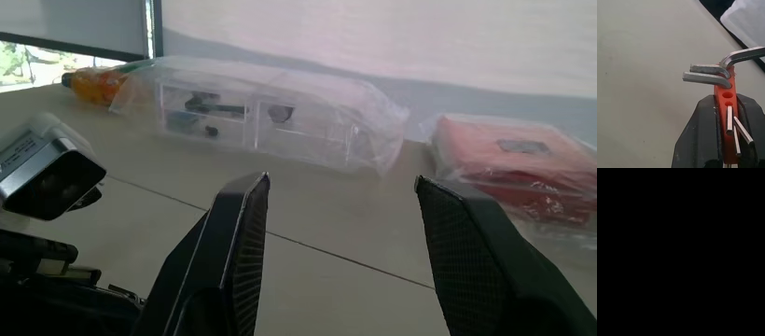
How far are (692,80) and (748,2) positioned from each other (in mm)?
553

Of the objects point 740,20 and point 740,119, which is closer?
point 740,119

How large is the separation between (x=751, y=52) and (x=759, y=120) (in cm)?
3.2

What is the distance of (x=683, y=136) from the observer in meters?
0.068

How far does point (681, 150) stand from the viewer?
64mm

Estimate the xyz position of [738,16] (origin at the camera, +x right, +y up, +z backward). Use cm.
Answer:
(17.2, 20.2, -57.1)

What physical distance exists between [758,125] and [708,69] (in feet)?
0.115

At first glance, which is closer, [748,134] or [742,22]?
[748,134]

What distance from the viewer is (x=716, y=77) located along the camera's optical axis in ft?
0.281

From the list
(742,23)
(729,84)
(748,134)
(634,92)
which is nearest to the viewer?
(748,134)

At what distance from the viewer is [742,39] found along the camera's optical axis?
1.873 feet

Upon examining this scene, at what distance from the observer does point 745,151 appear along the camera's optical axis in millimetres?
65

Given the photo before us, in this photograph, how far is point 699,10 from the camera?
0.500 meters

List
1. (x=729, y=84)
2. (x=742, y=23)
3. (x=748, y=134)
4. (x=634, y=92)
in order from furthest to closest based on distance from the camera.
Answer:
(x=742, y=23) → (x=634, y=92) → (x=729, y=84) → (x=748, y=134)

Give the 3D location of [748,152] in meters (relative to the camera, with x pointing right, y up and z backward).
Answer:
(0.022, -0.023, -0.062)

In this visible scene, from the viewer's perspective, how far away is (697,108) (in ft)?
0.261

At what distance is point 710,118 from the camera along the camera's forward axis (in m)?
0.071

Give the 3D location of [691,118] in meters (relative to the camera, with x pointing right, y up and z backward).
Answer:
(0.004, -0.013, -0.075)

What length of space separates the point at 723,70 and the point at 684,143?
1.54 inches

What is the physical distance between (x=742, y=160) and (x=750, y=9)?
0.565 metres

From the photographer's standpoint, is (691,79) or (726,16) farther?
(726,16)

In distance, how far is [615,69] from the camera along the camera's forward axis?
16.6cm
